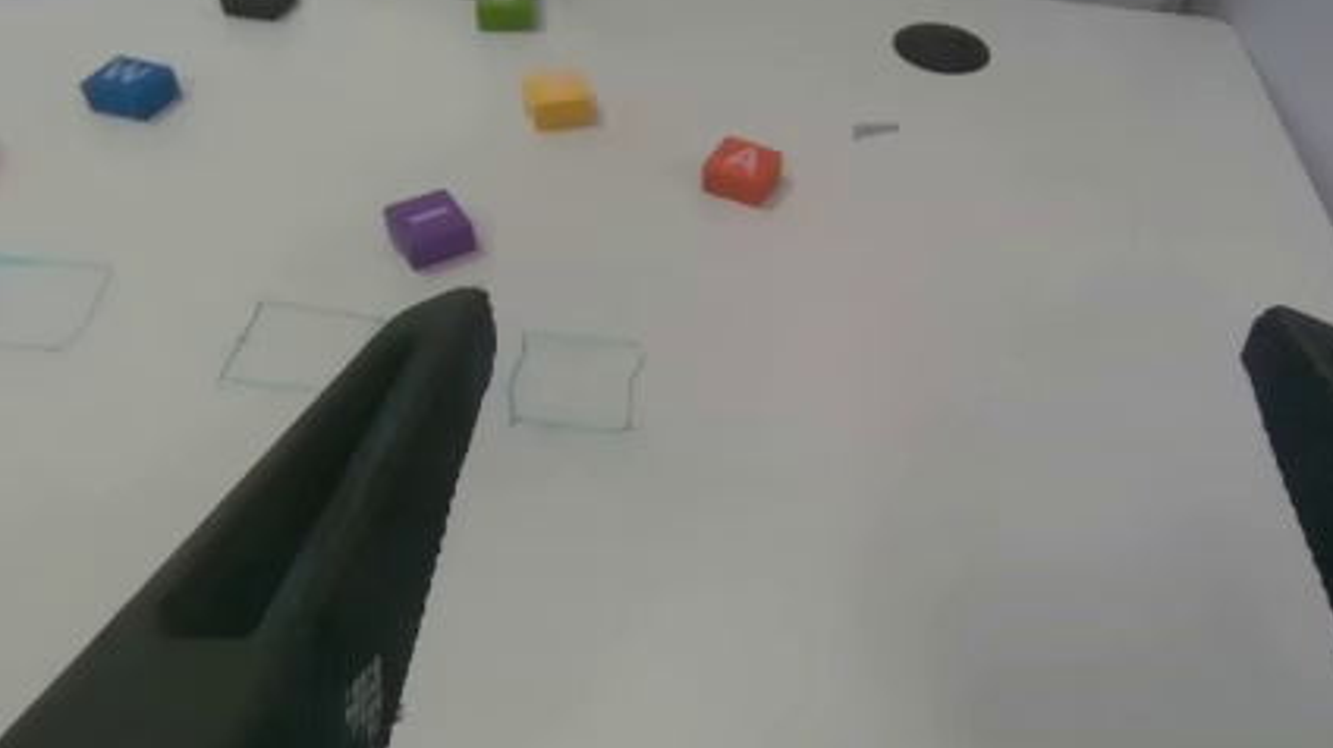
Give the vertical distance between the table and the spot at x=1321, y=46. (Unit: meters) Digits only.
0.043
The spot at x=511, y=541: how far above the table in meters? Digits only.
0.000
